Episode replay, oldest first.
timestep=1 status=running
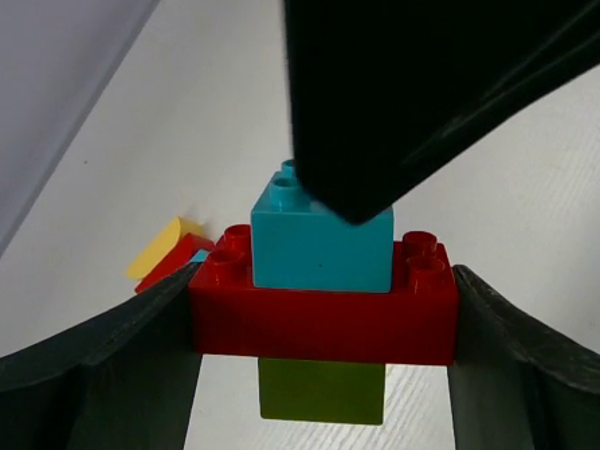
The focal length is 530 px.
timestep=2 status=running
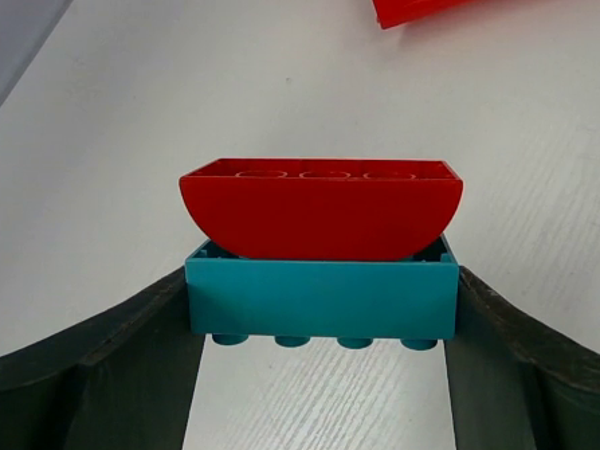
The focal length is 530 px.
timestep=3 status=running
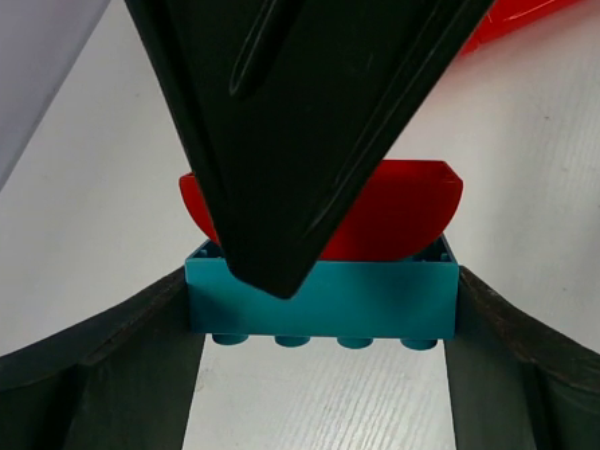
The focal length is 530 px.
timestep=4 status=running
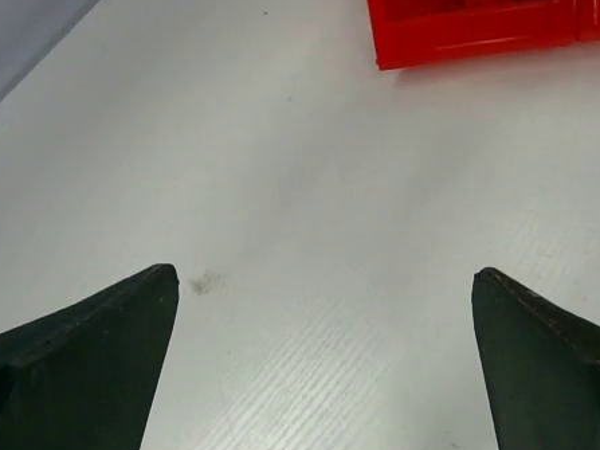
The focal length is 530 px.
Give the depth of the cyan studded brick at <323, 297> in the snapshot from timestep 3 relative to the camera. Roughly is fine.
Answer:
5 in
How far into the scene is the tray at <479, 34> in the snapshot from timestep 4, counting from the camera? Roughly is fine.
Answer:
12 in
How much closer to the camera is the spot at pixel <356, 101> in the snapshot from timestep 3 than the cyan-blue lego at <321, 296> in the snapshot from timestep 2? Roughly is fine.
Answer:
2 in
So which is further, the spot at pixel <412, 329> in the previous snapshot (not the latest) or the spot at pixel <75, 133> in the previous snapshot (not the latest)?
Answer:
the spot at pixel <75, 133> in the previous snapshot (not the latest)
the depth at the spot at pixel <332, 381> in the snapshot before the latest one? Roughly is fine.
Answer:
12 in
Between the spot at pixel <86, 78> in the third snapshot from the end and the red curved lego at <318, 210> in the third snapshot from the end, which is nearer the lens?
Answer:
the red curved lego at <318, 210> in the third snapshot from the end
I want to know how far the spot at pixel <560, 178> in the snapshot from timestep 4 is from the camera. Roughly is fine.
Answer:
12 in
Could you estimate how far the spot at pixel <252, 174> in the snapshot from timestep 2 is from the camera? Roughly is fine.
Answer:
5 in
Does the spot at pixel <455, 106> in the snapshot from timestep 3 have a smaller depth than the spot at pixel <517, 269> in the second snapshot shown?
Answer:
no
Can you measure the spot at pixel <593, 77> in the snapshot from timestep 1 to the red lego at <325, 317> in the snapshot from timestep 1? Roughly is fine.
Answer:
12 in
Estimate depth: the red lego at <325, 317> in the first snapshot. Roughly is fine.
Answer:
5 in
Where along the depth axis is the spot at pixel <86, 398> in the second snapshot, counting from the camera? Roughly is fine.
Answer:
3 in
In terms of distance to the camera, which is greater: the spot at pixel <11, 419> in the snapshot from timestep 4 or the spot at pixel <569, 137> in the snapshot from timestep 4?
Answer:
the spot at pixel <569, 137> in the snapshot from timestep 4
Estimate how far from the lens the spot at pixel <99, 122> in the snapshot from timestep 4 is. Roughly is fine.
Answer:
16 in
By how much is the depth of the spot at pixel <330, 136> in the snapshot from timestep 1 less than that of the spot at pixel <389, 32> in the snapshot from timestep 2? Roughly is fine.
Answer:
10 in
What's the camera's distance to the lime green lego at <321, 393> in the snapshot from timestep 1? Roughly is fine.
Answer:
5 in
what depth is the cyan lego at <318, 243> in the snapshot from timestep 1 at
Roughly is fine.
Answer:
5 in
